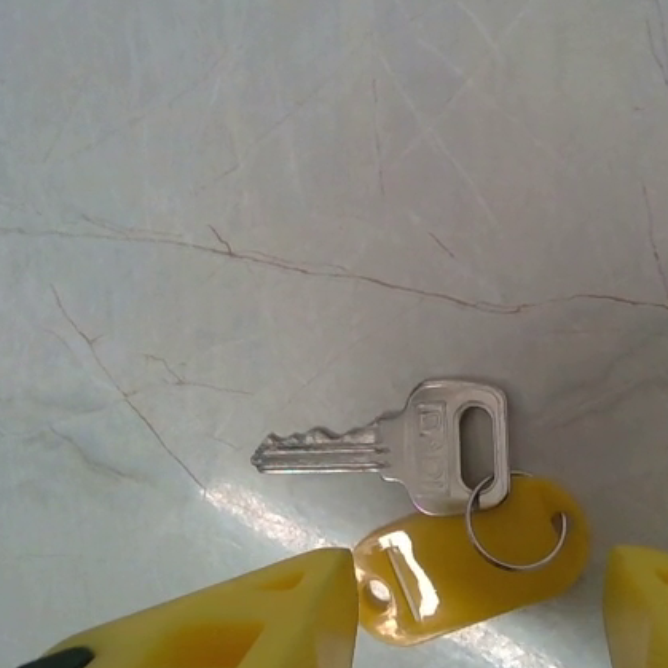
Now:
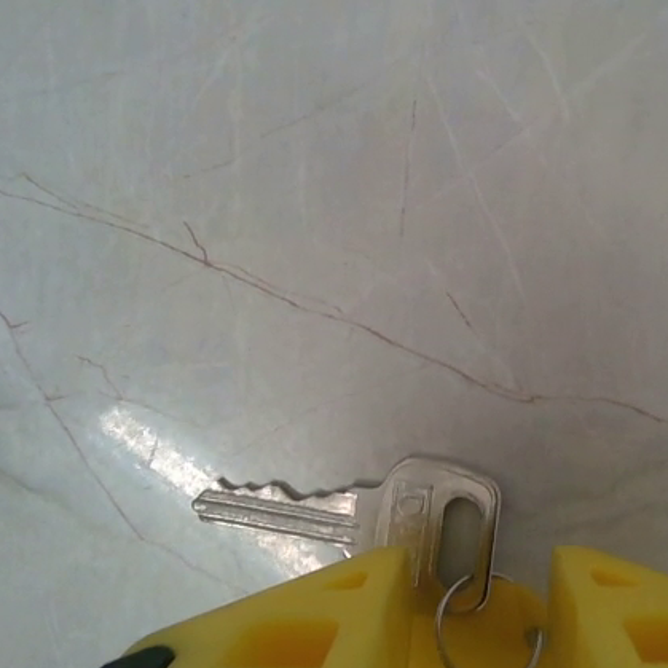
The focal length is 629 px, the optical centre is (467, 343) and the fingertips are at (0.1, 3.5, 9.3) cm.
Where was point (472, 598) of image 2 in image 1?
[495, 495]
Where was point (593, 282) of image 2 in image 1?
[552, 196]
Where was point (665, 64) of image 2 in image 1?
out of view
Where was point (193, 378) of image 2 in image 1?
[236, 353]
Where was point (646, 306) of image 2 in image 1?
[602, 205]
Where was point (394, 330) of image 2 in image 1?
[391, 275]
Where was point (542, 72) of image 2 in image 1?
[473, 28]
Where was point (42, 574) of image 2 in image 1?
[143, 546]
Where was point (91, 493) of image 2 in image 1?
[171, 469]
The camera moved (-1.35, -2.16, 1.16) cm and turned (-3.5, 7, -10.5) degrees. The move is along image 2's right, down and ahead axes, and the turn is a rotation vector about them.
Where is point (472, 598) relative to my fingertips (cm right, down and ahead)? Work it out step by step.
Match in image 1: (495, 495)
Lens distortion: small
Without the rotation = (495, 495) rotated by (3.5, -7, 10.5) degrees = (394, 451)
Disparity in y = 451 − 598 = -147 px
Pixels from centre = 451 − 343 = 108 px
Depth = (focal length × move down − pixels from centre × move ahead) ÷ disparity = (629 × (-2.16) − 108 × 1.16) ÷ (-147) = (-1358.64 − 125.28) ÷ (-147) = -1483.92 ÷ (-147) = 10.1 cm
Right of the camera = (x − centre x) × depth ÷ focal length = (472 − 467) × 10.1 ÷ 629 = 0.1 cm
Down from the camera = (y − centre y) × depth ÷ focal length = (598 − 343) × 10.1 ÷ 629 = 4.1 cm
Offset = (right, down, depth) − fingertips = (0.1, 4.1, 10.1) − (0.1, 3.5, 9.3) = (0.0, 0.6, 0.8) cm
Is that point where the fingertips would close? yes
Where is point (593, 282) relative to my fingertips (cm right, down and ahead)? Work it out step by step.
Match in image 1: (552, 196)
Lens distortion: small
Without the rotation = (552, 196) rotated by (3.5, -7, 10.5) degrees = (505, 168)
Disparity in y = 168 − 282 = -114 px
Pixels from centre = 168 − 343 = -175 px
Depth = (focal length × move down − pixels from centre × move ahead) ÷ disparity = (629 × (-2.16) − (-175) × 1.16) ÷ (-114) = (-1358.64 − (-203)) ÷ (-114) = -1155.64 ÷ (-114) = 10.1 cm
Right of the camera = (x − centre x) × depth ÷ focal length = (593 − 467) × 10.1 ÷ 629 = 2.0 cm
Down from the camera = (y − centre y) × depth ÷ focal length = (282 − 343) × 10.1 ÷ 629 = -1.0 cm
Offset = (right, down, depth) − fingertips = (2.0, -1.0, 10.1) − (0.1, 3.5, 9.3) = (1.9, -4.5, 0.8) cm
Is that point where the fingertips would close? no
